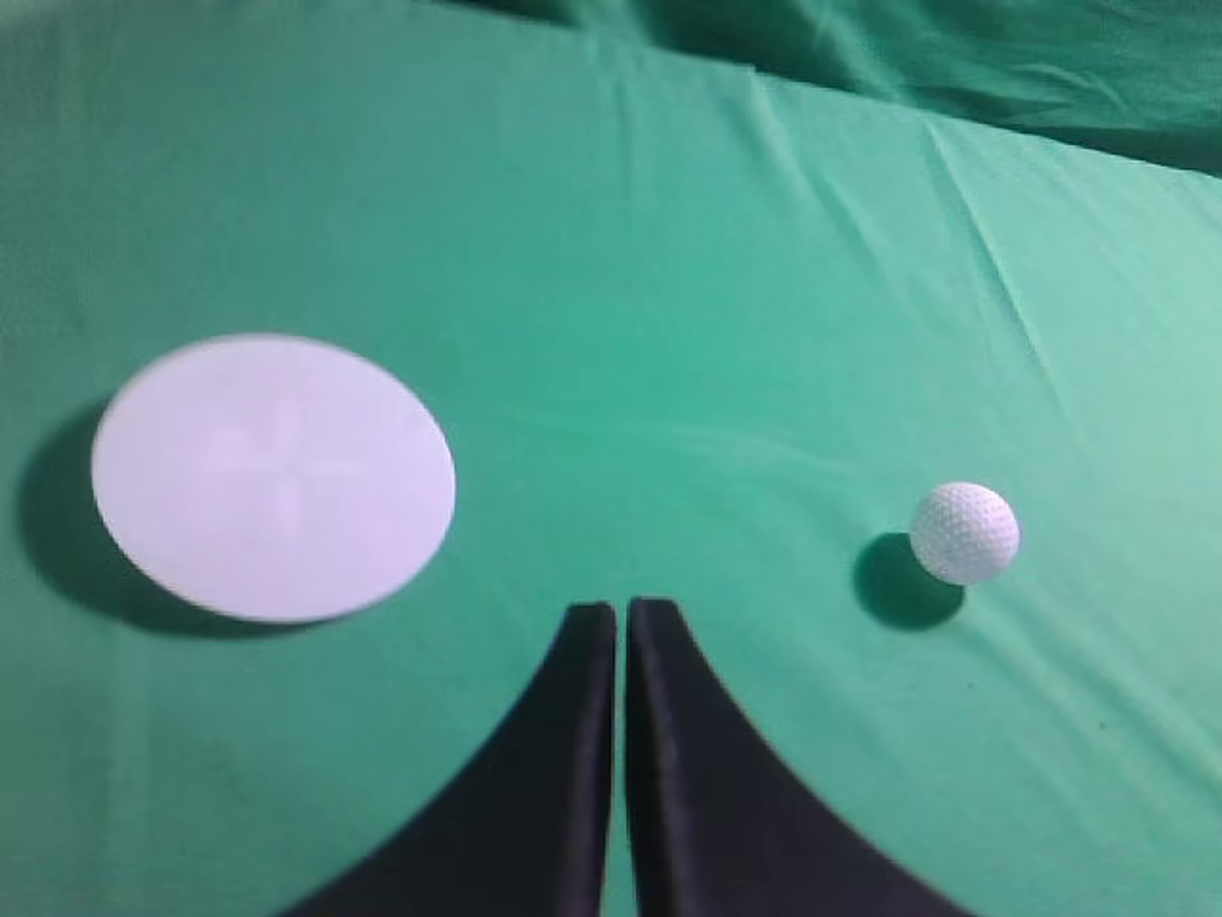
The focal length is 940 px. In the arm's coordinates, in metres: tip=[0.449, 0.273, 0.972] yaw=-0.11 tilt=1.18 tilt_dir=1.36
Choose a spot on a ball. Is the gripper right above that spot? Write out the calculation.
Ball: at (965, 533)
Spot straight below the gripper: below the image
Offset right in the image: about 0.167 m
Offset up in the image: about 0.162 m
Image right, in the arm's axes = (cos(yaw), sin(yaw)) = (cos(-0.11), sin(-0.11)) = (0.994, -0.110)
Image up, in the arm's axes = (-sin(yaw), cos(yaw)) = (0.110, 0.994)
Move = offset right * image right + offset up * image up = 0.167 * (0.994, -0.110) + 0.162 * (0.110, 0.994) = (0.184, 0.143) m
New position = tip + move = (0.449, 0.273) + (0.184, 0.143) = (0.633, 0.416) m
Distance to move = sqrt(0.184^2 + 0.143^2) = 0.233 m
Lined up (within 0.02 m)? 0.233 >= 0.02, so no
